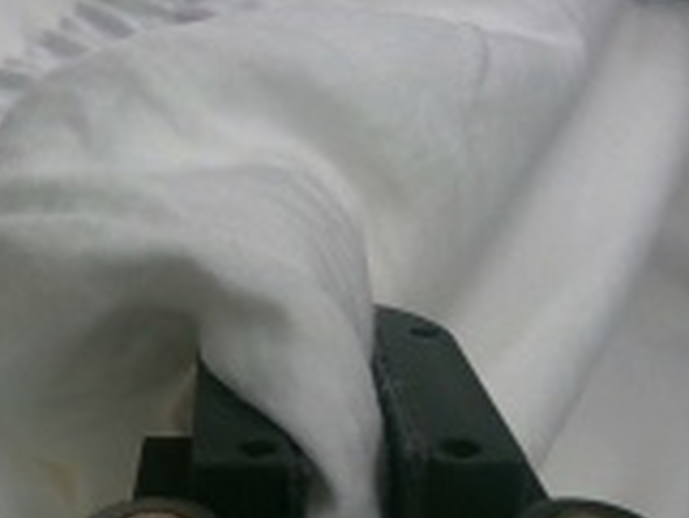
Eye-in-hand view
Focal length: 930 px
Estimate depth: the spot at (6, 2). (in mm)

396 mm.

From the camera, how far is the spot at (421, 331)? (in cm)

10.5 cm, roughly.

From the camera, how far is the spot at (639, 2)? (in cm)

It's roughly 19.0 cm from the lens.

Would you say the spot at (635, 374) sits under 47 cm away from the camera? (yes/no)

Yes

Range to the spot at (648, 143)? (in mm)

179 mm.

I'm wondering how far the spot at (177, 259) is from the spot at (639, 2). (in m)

Around 0.131 m.

